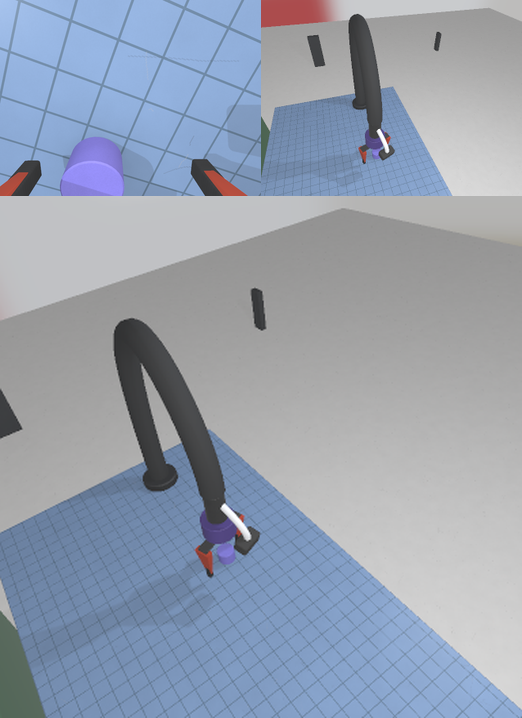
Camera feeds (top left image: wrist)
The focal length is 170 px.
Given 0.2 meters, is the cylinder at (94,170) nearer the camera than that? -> Yes
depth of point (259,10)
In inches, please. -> 4.2 inches
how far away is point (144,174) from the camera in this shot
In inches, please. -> 5.1 inches
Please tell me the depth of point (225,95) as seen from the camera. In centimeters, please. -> 11.9 centimeters
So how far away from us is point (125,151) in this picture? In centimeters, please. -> 12.4 centimeters
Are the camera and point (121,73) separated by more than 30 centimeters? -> No
